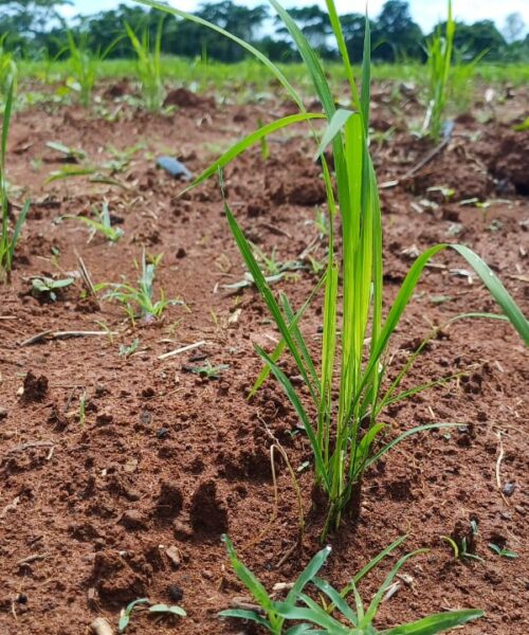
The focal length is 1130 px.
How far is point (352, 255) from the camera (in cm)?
84.4
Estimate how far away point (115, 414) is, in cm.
104.2
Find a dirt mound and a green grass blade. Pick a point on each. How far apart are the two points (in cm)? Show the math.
Dirt mound: pixel (207, 510), depth ≈ 93.3 cm
Green grass blade: pixel (267, 295), depth ≈ 86.2 cm
Offset in the image plane ≈ 18.2 cm
Depth offset = 93.3 - 86.2 = 7.1 cm
Total distance = √(offset in the image plane² + depth offset²) = √(18.2² + 7.1²) = 19.5 cm
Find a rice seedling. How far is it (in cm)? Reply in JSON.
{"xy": [333, 601], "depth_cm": 81.3}
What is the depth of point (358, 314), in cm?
85.3
